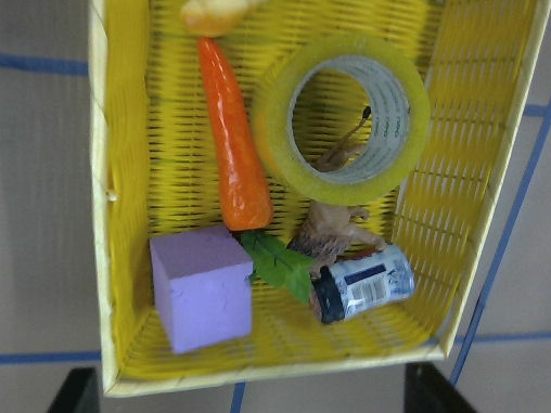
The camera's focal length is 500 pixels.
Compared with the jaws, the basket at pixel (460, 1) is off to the right.
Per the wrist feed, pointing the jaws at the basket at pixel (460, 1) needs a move up.
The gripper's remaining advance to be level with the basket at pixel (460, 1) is 21.8 centimetres.
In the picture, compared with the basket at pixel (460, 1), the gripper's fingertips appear lower.
